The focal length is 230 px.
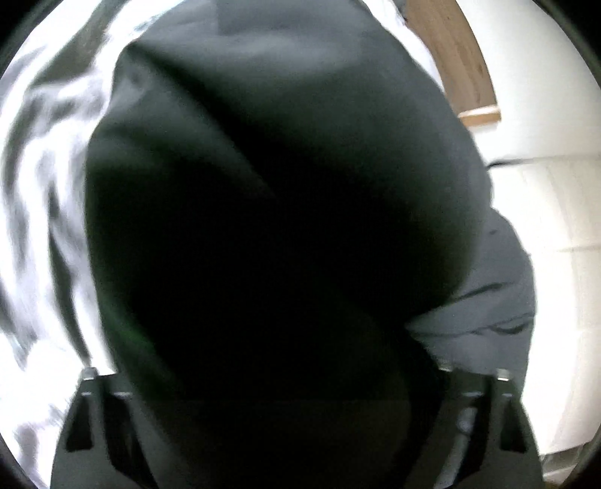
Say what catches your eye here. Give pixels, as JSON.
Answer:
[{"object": "wooden headboard", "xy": [451, 56]}, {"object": "bed", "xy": [41, 196]}, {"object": "dark garment", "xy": [271, 211]}]

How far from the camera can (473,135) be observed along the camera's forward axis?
3.746 feet
